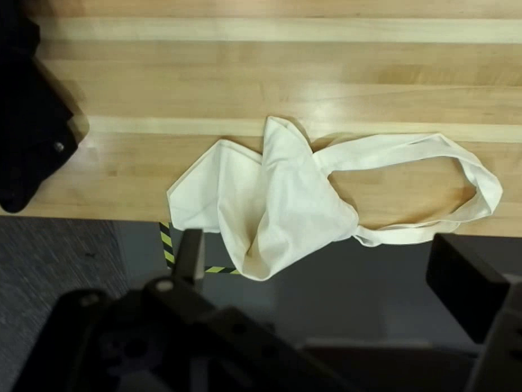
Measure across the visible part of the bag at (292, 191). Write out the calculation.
Physical size ≈ 44.1 cm
Edge pixels: (171, 221), (466, 150)
Size in pixels = sqrt((466 - 171)^2 + (221 - 150)^2) = 303 px
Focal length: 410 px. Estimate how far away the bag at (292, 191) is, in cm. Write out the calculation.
Distance from the camera = focal length * physical size / size in pixels = 410 * 44.1 / 303 = 59.7 cm
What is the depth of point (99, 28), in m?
0.498
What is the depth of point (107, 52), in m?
0.516
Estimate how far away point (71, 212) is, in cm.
69.2
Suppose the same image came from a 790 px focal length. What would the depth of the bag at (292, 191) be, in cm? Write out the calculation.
Distance from the camera = focal length * physical size / size in pixels = 790 * 44.1 / 303 = 115.0 cm
